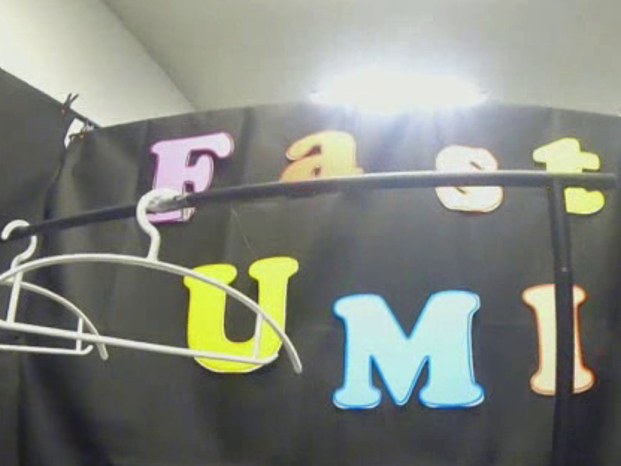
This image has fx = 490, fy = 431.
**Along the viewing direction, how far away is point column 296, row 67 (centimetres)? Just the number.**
263.5

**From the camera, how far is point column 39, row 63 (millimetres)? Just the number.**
1820

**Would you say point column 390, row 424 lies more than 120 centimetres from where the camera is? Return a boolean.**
False

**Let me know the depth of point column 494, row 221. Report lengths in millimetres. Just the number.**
1126

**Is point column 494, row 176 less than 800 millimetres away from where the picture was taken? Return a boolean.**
True

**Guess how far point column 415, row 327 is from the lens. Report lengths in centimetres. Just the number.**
104.6

